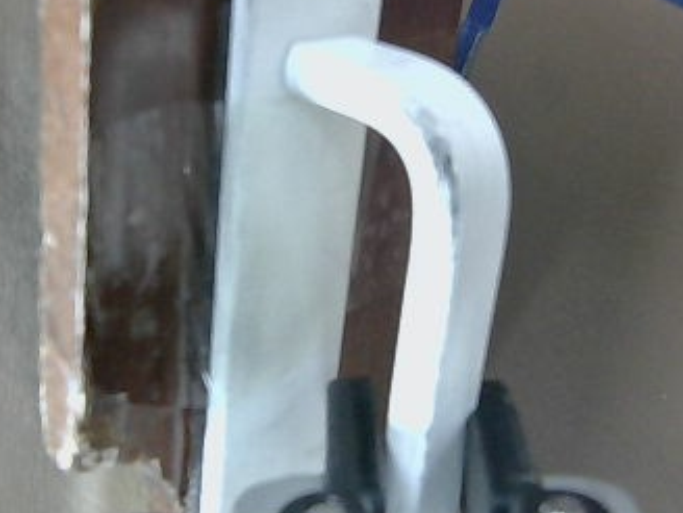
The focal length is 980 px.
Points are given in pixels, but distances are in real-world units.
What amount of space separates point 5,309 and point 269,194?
0.238 metres

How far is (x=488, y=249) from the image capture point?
0.122 meters

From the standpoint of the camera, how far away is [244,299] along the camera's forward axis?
0.136 metres

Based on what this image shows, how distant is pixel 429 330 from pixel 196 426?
0.041m

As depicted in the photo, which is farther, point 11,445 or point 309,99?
point 11,445

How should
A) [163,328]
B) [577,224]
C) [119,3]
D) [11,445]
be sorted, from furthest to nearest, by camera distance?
[11,445] → [577,224] → [163,328] → [119,3]

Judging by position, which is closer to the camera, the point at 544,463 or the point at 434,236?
the point at 434,236

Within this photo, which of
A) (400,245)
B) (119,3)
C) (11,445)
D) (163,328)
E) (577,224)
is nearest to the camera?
(119,3)

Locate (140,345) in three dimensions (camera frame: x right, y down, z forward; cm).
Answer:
(-2.7, 1.2, 13.1)

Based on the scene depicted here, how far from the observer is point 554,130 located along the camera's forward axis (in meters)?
0.285

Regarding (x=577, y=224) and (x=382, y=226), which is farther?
(x=577, y=224)

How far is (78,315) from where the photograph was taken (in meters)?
0.124

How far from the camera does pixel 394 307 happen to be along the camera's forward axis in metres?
0.161

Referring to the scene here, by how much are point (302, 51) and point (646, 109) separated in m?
0.165

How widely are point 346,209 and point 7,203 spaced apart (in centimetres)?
21.1

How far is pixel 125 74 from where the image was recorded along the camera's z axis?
0.115 meters

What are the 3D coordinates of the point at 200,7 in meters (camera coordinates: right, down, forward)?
(-0.017, -0.031, 0.119)

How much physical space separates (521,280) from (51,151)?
20.9 centimetres

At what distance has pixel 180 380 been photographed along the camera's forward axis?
0.138m

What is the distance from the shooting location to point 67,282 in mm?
123

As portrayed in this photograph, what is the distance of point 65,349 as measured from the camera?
12.7cm

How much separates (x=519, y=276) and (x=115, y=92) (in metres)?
0.211

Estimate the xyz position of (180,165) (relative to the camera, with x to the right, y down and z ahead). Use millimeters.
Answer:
(-21, -12, 125)
